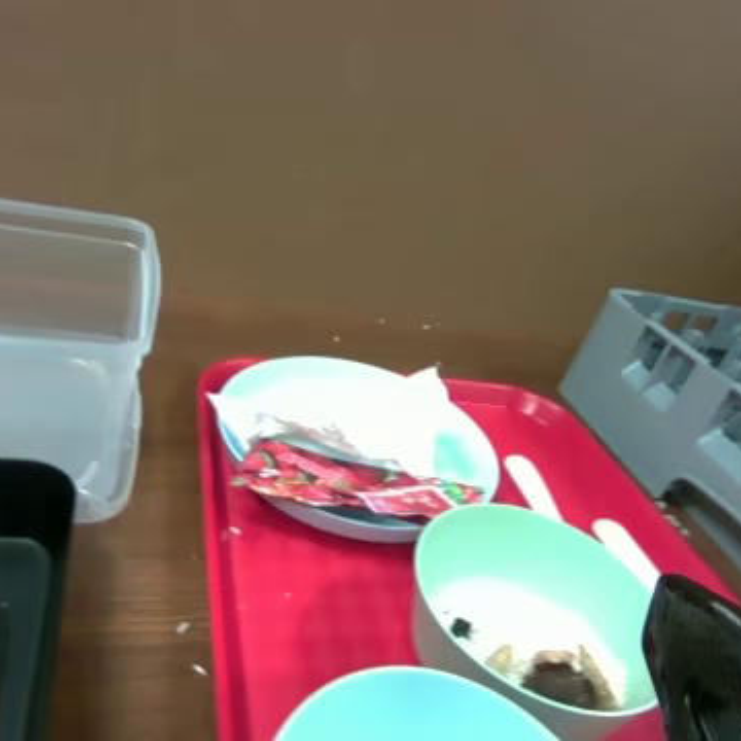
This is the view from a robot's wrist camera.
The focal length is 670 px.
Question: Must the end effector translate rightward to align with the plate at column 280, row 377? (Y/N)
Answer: N

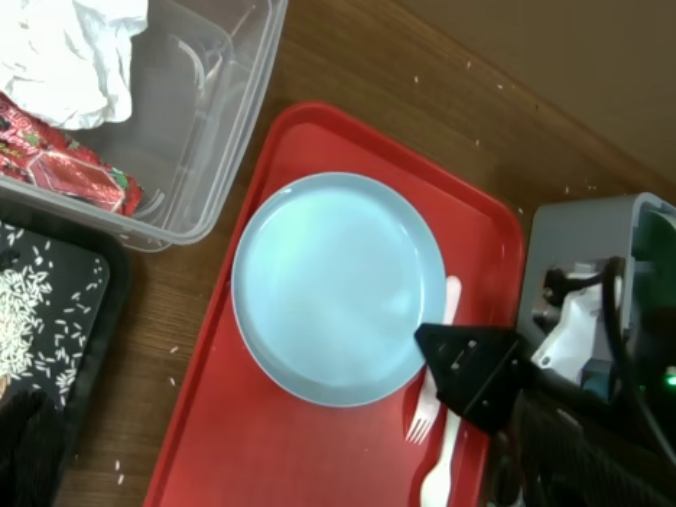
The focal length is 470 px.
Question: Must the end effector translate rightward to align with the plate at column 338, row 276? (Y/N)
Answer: Y

